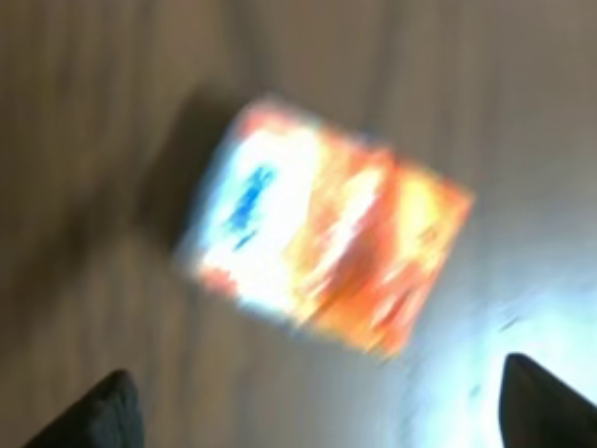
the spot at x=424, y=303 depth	19.9 centimeters
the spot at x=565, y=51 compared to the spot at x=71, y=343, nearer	the spot at x=71, y=343
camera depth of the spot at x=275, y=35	19.0 centimeters
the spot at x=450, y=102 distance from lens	20.0 centimeters
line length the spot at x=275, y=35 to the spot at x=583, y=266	13.4 centimeters
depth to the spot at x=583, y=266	20.9 centimeters
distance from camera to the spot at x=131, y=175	18.3 centimeters
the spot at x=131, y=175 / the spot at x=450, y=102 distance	10.8 centimeters
